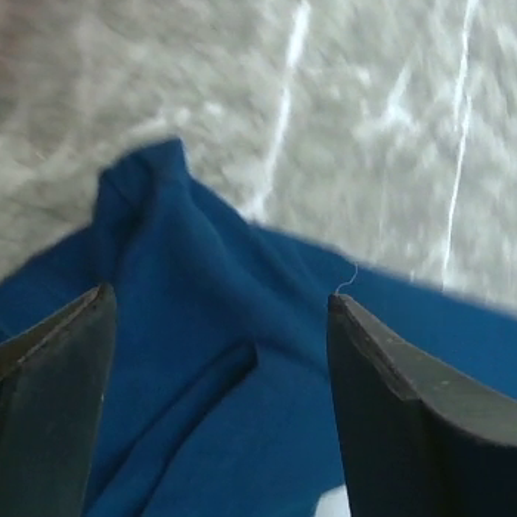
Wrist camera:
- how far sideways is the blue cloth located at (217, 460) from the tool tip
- Just about 5 mm left.
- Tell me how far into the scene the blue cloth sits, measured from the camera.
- The depth is 247 mm.
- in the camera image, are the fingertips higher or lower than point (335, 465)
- In the camera image, the fingertips appear higher than point (335, 465).
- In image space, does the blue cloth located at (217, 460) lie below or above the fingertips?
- In the frame, the blue cloth located at (217, 460) is below the fingertips.
